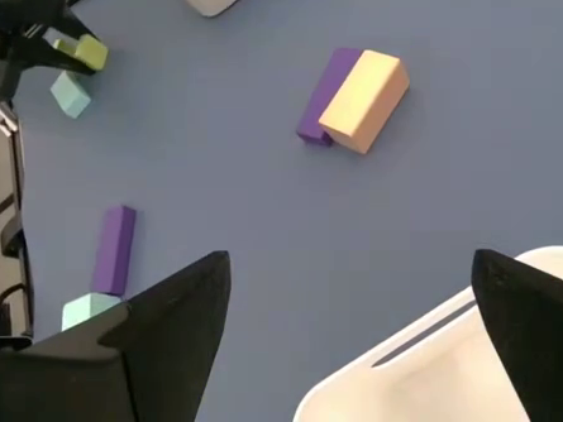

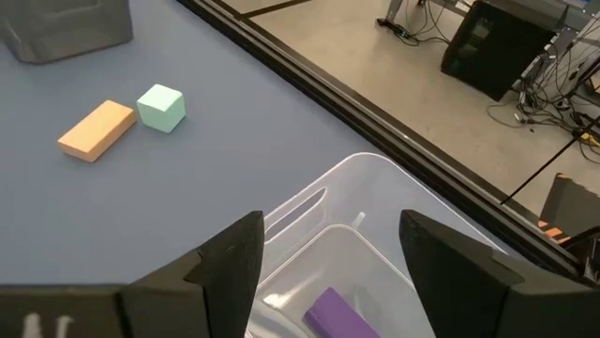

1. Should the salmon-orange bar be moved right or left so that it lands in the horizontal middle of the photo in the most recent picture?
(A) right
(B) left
(A) right
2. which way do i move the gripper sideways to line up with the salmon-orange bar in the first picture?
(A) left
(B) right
(B) right
